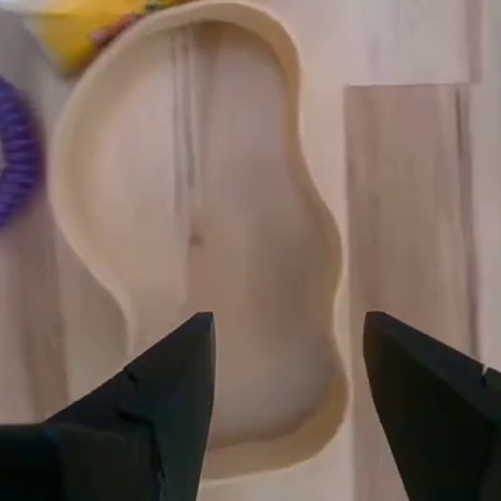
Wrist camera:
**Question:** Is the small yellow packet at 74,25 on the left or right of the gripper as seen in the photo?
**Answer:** Left, I think.

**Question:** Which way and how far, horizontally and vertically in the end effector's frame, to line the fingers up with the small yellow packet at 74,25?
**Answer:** You'd move 5.4 centimeters left and 6.8 centimeters up.

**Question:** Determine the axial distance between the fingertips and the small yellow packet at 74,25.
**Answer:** Approximately 2.4 centimeters.

